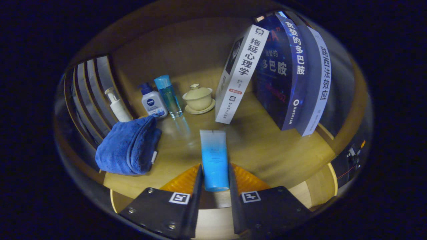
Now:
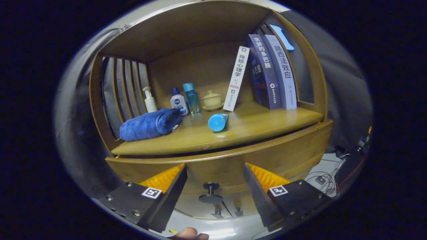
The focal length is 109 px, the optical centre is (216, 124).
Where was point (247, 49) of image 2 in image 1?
[265, 32]
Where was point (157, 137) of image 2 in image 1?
[138, 176]
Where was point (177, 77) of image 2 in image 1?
[149, 65]
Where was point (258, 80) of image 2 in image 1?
[272, 80]
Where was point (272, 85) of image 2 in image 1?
[296, 102]
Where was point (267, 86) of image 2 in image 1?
[289, 102]
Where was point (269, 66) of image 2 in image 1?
[302, 71]
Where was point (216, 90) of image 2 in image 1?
[203, 81]
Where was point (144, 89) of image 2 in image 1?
[107, 92]
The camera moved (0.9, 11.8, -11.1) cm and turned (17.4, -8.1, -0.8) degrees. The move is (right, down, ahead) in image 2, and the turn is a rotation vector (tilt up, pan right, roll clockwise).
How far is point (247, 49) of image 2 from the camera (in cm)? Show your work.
In image 1: (265, 32)
Lens distortion: too large to triangulate
Depth: about 25.2 cm
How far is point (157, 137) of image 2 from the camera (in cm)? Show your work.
In image 1: (138, 176)
Lens distortion: too large to triangulate
Depth: about 23.6 cm
